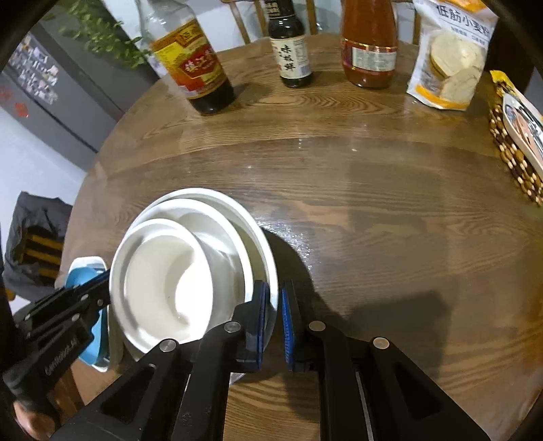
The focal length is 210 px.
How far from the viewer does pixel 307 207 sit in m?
0.178

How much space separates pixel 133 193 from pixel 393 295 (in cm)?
32.4

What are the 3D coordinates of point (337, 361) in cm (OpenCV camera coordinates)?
(2.3, 4.3, 5.7)

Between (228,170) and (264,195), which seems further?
(228,170)

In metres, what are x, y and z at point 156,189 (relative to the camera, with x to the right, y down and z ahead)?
(-0.142, -0.054, 0.233)

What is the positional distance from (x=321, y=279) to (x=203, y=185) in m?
0.153

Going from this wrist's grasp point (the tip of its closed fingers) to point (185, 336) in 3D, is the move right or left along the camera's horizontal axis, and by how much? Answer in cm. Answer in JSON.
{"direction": "left", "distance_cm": 5.7}

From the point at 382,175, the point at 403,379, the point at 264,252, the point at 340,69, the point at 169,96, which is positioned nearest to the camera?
the point at 403,379

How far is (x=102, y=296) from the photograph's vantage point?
4.48 inches

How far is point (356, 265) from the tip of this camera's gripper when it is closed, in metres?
0.072

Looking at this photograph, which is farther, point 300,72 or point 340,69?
point 340,69

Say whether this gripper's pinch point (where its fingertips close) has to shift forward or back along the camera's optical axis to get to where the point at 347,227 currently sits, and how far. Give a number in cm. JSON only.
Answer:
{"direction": "forward", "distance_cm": 3.5}

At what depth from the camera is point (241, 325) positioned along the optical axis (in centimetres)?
7.7

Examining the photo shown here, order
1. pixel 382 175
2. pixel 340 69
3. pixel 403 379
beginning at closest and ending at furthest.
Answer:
pixel 403 379 → pixel 382 175 → pixel 340 69

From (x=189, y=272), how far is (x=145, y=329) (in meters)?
0.056

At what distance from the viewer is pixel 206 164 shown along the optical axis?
0.222 meters

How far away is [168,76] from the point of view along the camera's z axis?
36.6 centimetres

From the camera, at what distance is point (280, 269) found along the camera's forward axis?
0.168 meters

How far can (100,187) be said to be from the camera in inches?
11.23

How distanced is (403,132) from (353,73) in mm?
101

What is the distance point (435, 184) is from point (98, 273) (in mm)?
376

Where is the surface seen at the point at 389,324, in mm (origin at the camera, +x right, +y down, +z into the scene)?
(94, 72, 132)

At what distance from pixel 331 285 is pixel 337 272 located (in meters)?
0.012

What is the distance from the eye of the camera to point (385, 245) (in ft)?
0.498

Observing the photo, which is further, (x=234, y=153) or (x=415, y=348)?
(x=234, y=153)

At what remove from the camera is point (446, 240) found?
5.39 inches

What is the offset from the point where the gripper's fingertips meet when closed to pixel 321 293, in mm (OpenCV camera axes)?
(39, 11, 25)
